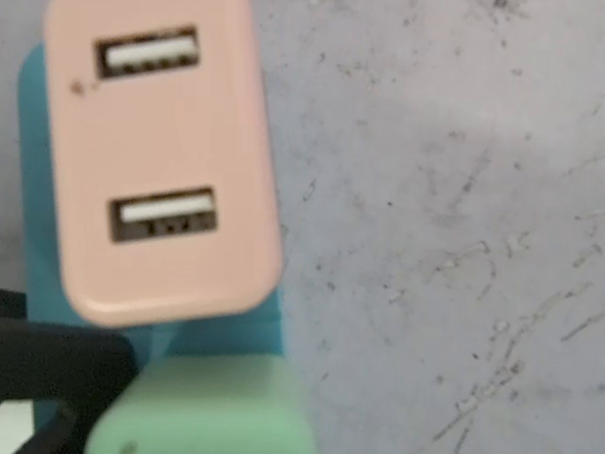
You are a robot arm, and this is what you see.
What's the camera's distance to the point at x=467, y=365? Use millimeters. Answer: 144 millimeters
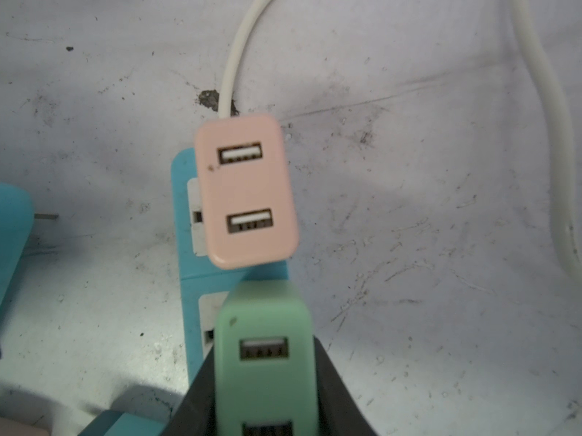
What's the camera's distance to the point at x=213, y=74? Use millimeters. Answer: 148 millimeters
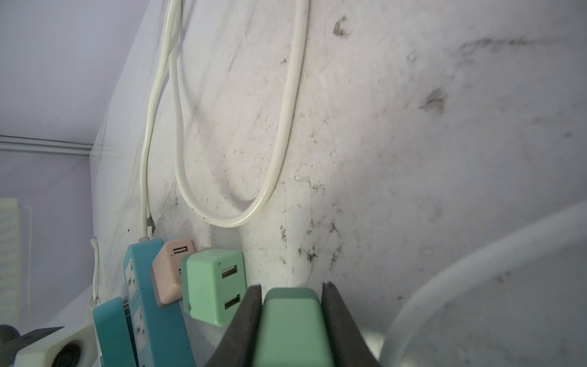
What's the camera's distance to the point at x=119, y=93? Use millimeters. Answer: 395 millimeters
